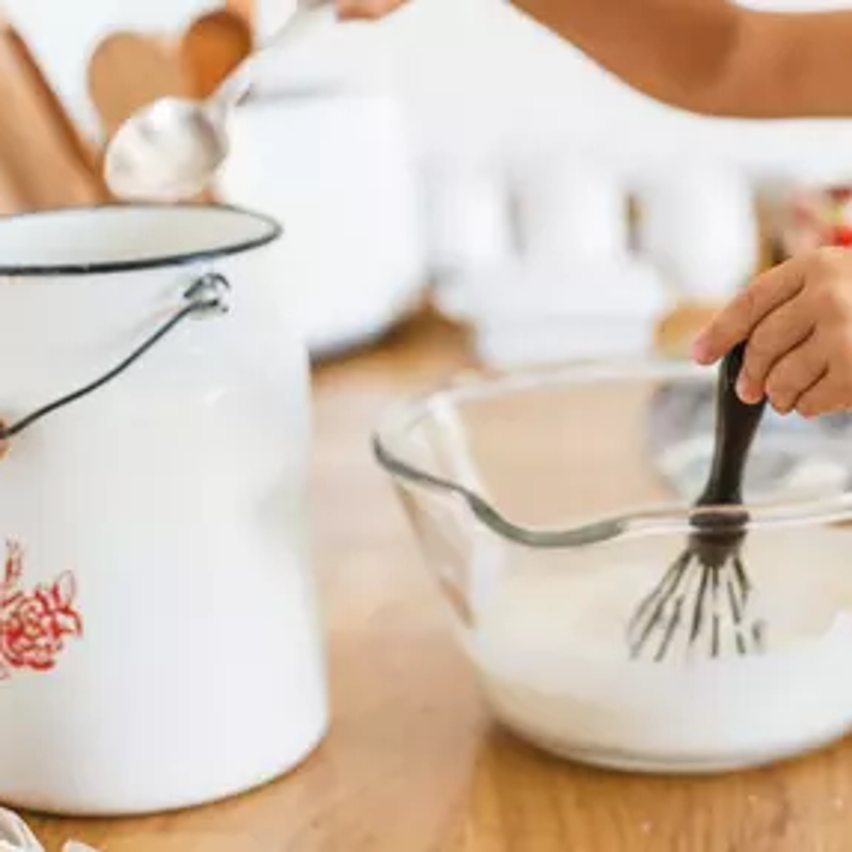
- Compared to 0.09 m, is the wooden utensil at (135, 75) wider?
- no
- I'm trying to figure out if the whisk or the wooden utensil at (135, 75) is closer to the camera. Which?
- the whisk
